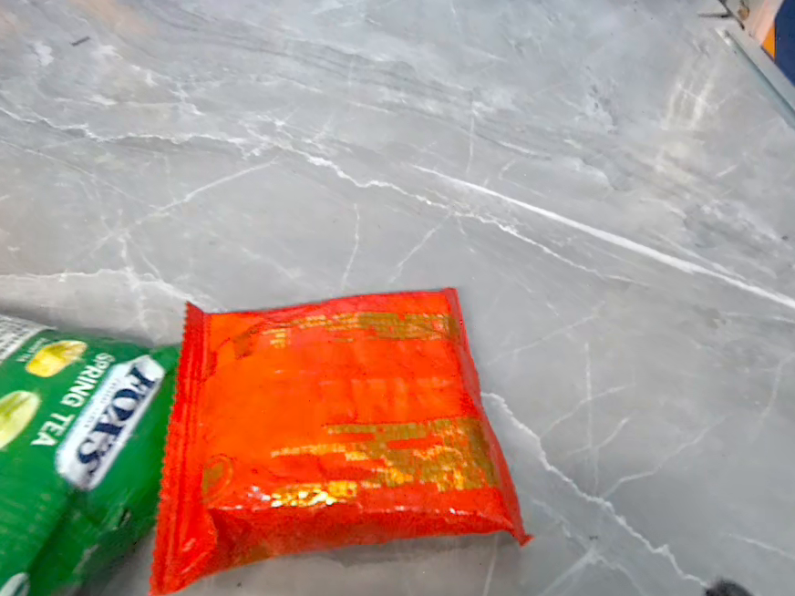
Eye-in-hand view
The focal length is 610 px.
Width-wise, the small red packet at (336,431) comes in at 0.092 m.
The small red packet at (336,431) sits 0.172 m from the camera.
